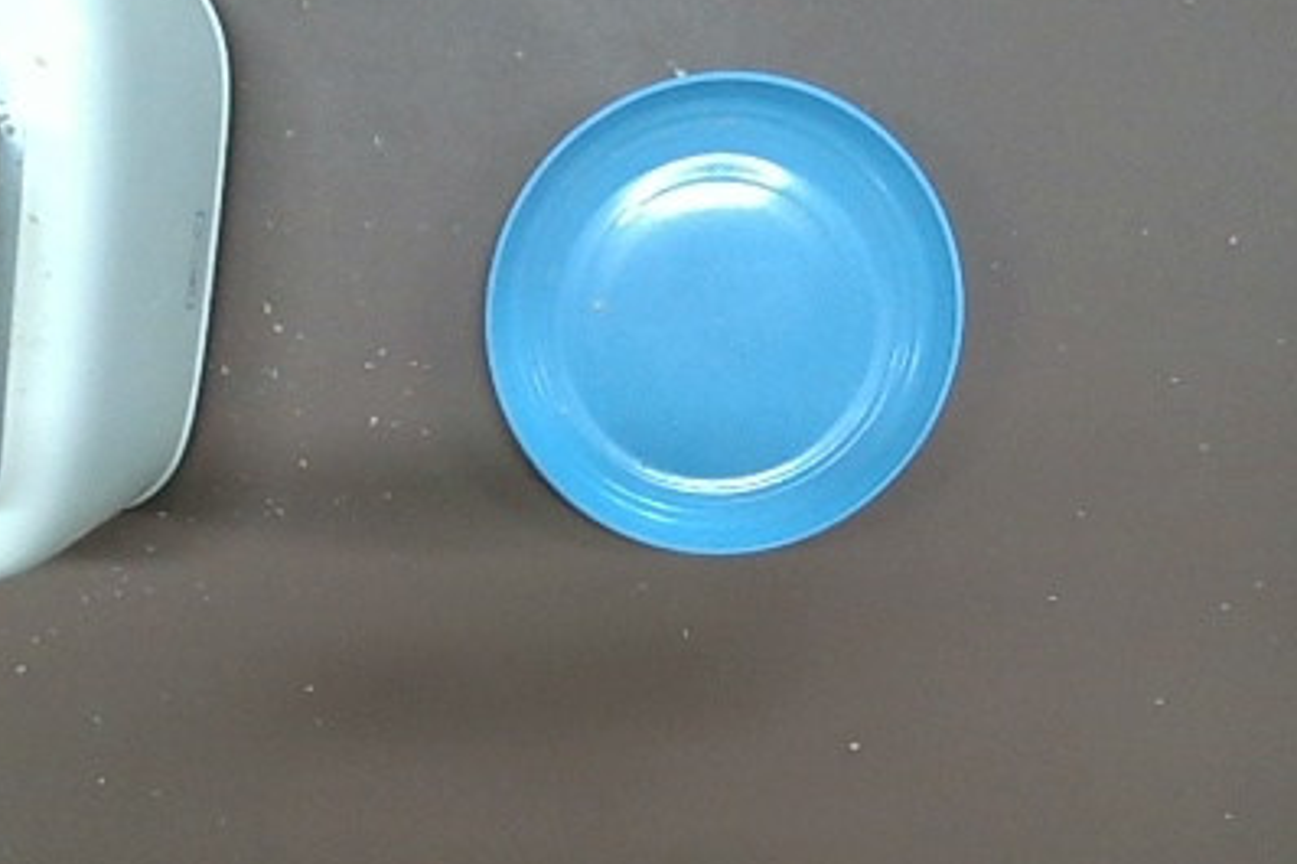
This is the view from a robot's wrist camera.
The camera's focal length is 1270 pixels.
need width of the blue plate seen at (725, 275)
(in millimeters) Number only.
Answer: 198
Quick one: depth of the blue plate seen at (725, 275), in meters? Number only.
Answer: 0.538
